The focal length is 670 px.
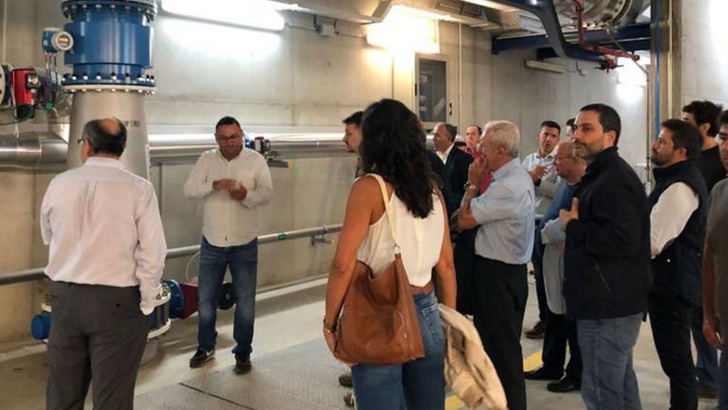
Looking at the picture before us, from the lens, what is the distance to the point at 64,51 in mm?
3688

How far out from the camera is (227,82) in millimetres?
5961

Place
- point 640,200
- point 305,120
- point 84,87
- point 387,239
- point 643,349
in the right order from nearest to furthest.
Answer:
point 387,239
point 640,200
point 84,87
point 643,349
point 305,120

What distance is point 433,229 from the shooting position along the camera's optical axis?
2.10 m

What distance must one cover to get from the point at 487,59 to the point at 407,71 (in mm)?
1775

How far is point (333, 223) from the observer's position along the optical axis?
7.16m

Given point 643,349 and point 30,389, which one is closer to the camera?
point 30,389

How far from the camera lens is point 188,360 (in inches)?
171

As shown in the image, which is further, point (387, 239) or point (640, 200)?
point (640, 200)

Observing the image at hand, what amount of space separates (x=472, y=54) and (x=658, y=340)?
252 inches

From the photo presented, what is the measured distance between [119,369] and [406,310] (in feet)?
4.12

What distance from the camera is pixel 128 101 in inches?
148

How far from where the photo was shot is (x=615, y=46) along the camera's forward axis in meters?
8.96

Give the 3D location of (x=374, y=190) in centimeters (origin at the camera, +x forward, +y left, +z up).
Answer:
(197, -3, 4)

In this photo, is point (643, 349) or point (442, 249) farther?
point (643, 349)

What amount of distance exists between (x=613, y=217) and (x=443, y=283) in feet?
2.13

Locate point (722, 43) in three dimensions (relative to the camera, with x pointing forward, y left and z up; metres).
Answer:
(6.61, -3.49, 1.57)

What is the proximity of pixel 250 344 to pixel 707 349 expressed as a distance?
103 inches

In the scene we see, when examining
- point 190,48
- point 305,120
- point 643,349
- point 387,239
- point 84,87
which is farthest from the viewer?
point 305,120

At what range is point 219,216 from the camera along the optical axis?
4.15 metres

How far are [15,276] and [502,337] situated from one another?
3.20m

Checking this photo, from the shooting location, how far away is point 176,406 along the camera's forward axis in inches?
139

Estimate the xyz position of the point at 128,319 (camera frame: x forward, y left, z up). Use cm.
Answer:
(253, 89, -43)
